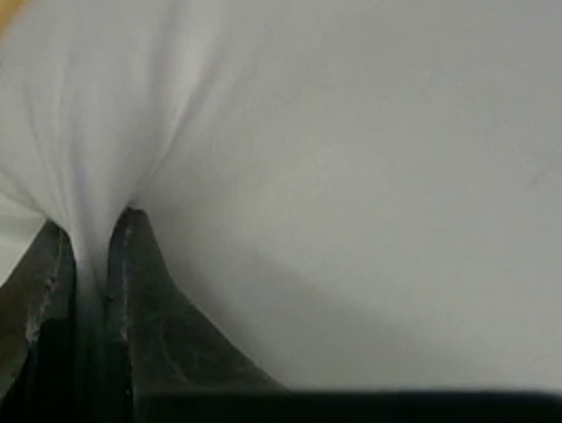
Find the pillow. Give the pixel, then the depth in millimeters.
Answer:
(402, 98), 157 millimeters

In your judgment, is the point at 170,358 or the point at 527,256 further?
the point at 527,256

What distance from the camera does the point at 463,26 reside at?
0.165m

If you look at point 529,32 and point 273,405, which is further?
point 529,32

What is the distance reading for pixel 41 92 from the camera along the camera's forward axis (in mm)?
146

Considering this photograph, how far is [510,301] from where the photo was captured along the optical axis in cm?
14.6

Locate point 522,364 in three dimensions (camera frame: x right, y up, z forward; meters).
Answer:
(0.037, -0.024, 0.144)

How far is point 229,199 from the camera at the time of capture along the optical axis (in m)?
0.147

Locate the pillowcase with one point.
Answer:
(381, 34)

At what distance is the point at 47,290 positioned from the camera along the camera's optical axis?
10.3cm

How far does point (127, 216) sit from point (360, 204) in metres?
0.040

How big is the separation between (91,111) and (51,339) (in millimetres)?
64

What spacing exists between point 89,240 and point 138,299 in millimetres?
28

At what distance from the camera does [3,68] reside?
0.154 m

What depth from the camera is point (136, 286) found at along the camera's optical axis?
0.107m

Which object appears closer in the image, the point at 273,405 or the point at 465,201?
the point at 273,405

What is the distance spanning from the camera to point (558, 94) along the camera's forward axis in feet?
0.534

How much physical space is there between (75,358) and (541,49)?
0.369ft

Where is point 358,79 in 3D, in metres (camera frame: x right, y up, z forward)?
(0.014, 0.024, 0.157)
